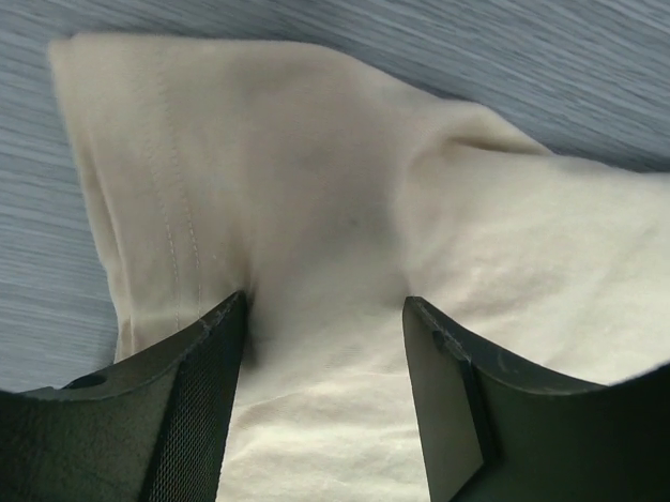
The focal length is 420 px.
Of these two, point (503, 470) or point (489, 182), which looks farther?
point (489, 182)

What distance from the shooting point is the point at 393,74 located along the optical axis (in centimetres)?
12.6

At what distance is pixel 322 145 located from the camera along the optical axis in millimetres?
129

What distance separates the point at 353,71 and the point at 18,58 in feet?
0.296

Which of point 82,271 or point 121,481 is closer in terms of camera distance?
point 121,481

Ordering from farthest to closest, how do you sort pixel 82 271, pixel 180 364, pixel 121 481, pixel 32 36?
pixel 82 271 > pixel 32 36 > pixel 180 364 > pixel 121 481

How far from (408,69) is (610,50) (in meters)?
0.066

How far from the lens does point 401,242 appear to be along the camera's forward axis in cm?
14.4

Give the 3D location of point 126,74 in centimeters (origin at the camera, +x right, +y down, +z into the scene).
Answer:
(-5.8, -4.9, 11.6)

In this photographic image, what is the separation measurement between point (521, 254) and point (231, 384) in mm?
112

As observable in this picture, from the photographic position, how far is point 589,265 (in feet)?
0.532

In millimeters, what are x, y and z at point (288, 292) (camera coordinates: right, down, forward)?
(-16, 14, 146)

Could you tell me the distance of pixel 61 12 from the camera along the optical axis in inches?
4.28

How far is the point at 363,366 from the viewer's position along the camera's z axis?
165 mm

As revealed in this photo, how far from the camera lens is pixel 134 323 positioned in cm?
14.5

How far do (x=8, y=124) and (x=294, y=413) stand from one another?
0.457ft

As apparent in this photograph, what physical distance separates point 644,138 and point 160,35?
0.528ft

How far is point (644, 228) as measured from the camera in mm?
160

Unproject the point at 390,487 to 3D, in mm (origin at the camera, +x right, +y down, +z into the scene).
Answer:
(27, 117, 206)

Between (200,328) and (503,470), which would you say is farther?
(200,328)

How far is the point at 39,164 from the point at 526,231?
16.0cm

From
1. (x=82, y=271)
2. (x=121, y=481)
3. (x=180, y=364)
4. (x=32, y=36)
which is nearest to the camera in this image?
(x=121, y=481)

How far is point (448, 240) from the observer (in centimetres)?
14.8
